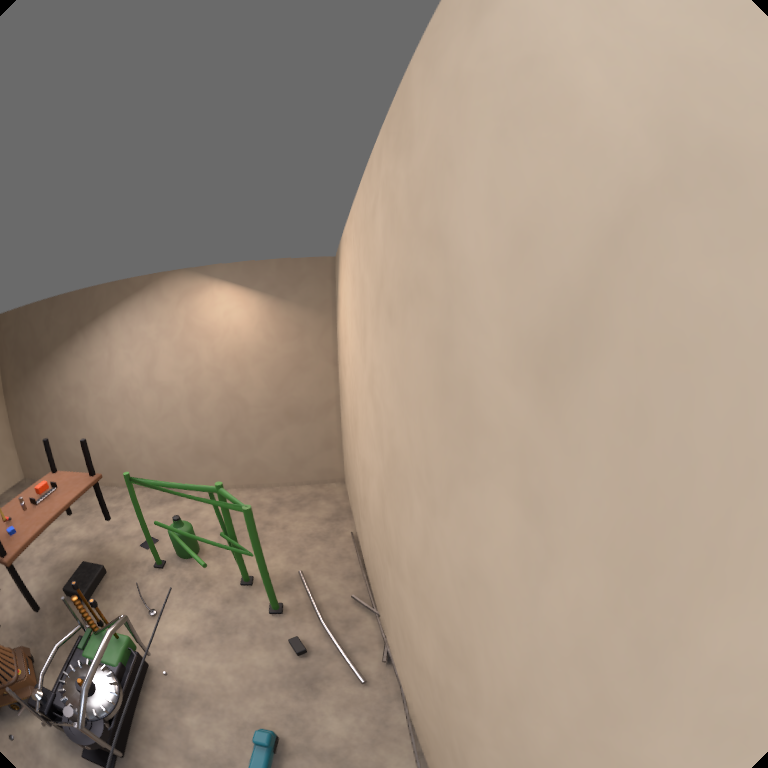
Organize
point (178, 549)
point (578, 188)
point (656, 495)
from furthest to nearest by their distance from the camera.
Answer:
1. point (178, 549)
2. point (578, 188)
3. point (656, 495)

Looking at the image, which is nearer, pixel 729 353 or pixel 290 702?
pixel 729 353

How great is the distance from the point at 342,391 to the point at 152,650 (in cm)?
275.5

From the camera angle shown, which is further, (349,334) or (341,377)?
(341,377)

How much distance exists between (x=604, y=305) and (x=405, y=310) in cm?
62.0

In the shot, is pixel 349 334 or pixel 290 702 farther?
pixel 349 334

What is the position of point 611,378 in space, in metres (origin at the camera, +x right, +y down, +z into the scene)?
(0.191, -0.005, 0.222)

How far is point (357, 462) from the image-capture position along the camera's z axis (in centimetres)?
218.9

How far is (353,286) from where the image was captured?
1.831 metres

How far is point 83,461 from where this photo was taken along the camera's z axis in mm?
2904

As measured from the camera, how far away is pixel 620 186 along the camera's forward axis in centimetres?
17.4

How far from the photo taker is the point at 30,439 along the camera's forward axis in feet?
8.537

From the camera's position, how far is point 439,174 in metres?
0.514

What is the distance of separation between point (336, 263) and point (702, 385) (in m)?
3.287

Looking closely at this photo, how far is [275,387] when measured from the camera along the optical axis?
3.353 meters

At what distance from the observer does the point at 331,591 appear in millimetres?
1985

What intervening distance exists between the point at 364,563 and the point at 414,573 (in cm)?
170.5

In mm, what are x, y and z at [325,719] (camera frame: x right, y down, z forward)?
(-299, 1713, 969)

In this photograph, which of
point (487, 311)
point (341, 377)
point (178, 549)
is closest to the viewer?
point (487, 311)

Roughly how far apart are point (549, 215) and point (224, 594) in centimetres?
269.8

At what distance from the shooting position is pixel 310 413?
3488mm

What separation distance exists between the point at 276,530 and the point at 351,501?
80.1cm

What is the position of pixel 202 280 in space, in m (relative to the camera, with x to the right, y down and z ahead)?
(-1.963, -1.119, 2.961)
